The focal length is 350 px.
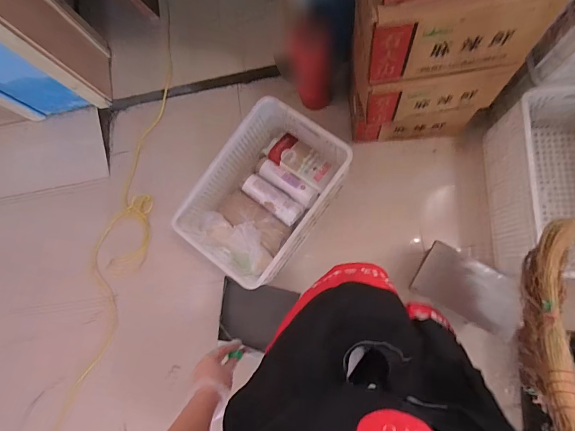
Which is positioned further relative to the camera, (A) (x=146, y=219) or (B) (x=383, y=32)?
(A) (x=146, y=219)

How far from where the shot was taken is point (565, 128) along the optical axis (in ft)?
3.94

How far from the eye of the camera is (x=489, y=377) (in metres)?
1.14

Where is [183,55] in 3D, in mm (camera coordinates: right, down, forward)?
(-446, -686, 1490)

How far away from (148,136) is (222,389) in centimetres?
116.8

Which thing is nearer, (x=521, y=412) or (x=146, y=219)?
(x=521, y=412)

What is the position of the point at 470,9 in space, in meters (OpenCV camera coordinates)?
(0.362, -0.408, 0.706)

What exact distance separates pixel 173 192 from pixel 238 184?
0.948ft

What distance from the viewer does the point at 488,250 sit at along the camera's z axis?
1.21 m

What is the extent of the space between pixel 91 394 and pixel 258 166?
106.9 cm

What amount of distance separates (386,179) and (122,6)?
136.2 cm

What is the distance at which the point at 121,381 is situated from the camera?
1.31 m

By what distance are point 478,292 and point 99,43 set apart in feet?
5.61

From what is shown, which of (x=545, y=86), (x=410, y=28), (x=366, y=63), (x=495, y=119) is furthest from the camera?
(x=495, y=119)

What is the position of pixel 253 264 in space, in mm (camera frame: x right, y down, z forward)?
(-115, 165, 1180)

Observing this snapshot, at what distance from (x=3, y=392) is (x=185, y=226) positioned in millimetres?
1059

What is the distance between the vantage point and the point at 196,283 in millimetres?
1297

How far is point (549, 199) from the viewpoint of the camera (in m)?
1.20

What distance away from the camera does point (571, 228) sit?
0.67 meters

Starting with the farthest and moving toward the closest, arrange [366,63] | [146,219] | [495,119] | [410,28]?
[146,219], [495,119], [366,63], [410,28]

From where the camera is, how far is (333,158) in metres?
1.23

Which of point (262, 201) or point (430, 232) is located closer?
point (262, 201)

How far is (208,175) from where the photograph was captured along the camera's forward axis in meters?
1.12
